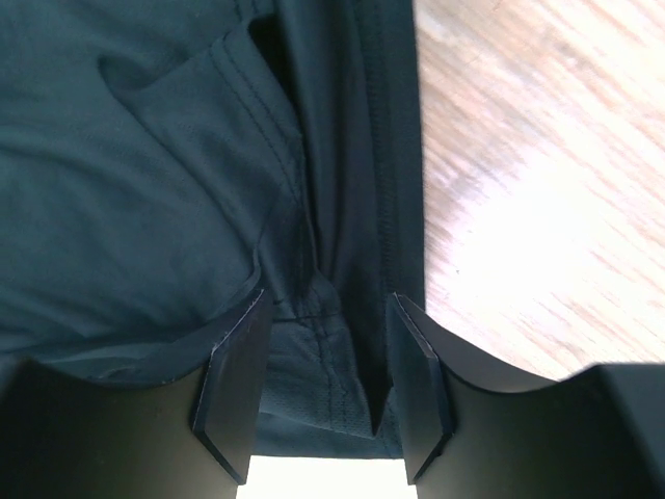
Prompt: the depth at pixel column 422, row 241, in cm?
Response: 15.8 centimetres

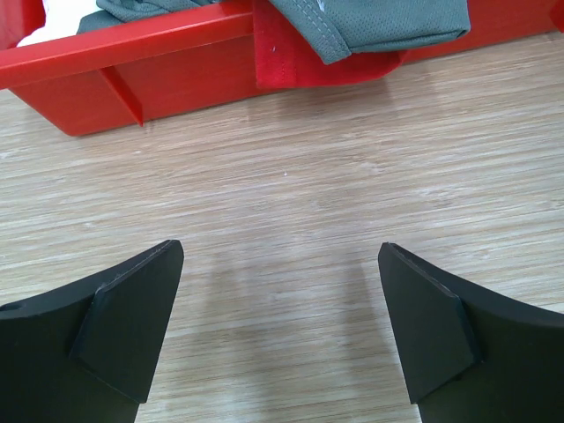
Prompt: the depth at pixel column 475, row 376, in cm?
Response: 7.5 centimetres

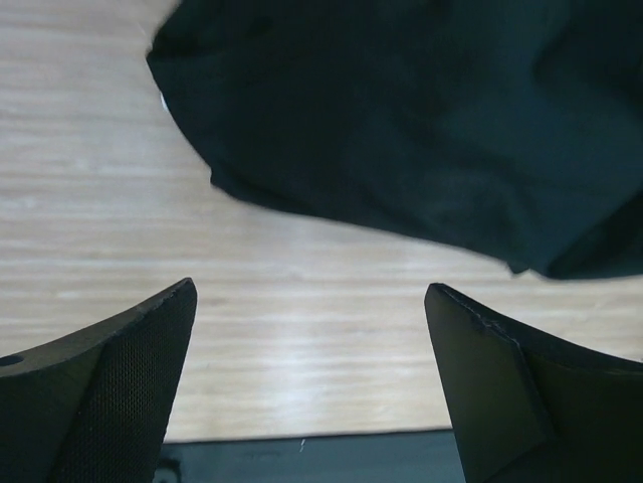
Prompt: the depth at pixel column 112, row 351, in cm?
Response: 8.9 centimetres

